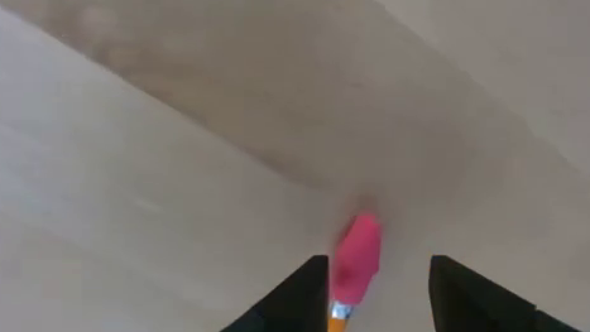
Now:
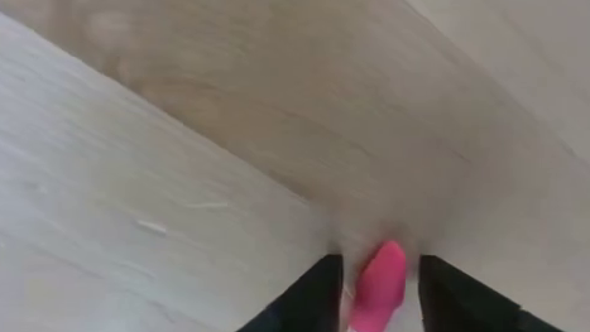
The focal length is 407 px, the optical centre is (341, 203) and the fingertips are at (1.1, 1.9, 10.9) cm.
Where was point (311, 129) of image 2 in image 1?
[287, 113]
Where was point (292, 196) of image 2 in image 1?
[272, 174]
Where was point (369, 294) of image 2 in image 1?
[347, 264]
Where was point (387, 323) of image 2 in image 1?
[366, 291]
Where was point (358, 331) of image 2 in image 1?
[339, 300]
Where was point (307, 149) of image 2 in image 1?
[285, 131]
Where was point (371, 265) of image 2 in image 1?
[348, 236]
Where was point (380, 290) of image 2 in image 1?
[358, 260]
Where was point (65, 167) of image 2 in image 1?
[61, 151]
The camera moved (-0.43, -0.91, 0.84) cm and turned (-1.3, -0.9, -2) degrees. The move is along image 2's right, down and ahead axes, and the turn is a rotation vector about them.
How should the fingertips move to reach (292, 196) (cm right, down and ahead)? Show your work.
In image 1: (272, 174)
Lens distortion: small
With the camera's turn undone = (272, 174) rotated by (1.3, 0.9, 2) degrees = (280, 163)
Parallax in y = 163 - 196 = -33 px
Pixels from centre = 163 - 203 = -40 px
Depth = (focal length * move down - pixels from centre * move ahead) / parallax = (407 * (-0.91) - (-40) * 0.84) / (-33) = (-370.37 - (-33.6)) / (-33) = -336.77 / (-33) = 10.2 cm
Right of the camera = (x - centre x) * depth / focal length = (292 - 341) * 10.2 / 407 = -1.2 cm
Down from the camera = (y - centre y) * depth / focal length = (196 - 203) * 10.2 / 407 = -0.2 cm
From the fingertips = (right, down, depth) - fingertips = (-1.2, -0.2, 10.2) - (1.1, 1.9, 10.9) = (-2.3, -2.1, -0.7) cm
Between the fingers? no
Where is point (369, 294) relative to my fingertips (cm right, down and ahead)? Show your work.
In image 1: (347, 264)
Lens distortion: small
With the camera's turn undone = (347, 264) rotated by (1.3, 0.9, 2) degrees = (351, 255)
Parallax in y = 255 - 294 = -39 px
Pixels from centre = 255 - 203 = 52 px
Depth = (focal length * move down - pixels from centre * move ahead) / parallax = (407 * (-0.91) - 52 * 0.84) / (-39) = (-370.37 - 43.68) / (-39) = -414.05 / (-39) = 10.6 cm
Right of the camera = (x - centre x) * depth / focal length = (369 - 341) * 10.6 / 407 = 0.7 cm
Down from the camera = (y - centre y) * depth / focal length = (294 - 203) * 10.6 / 407 = 2.4 cm
From the fingertips = (right, down, depth) - fingertips = (0.7, 2.4, 10.6) - (1.1, 1.9, 10.9) = (-0.4, 0.5, -0.3) cm
Between the fingers? yes
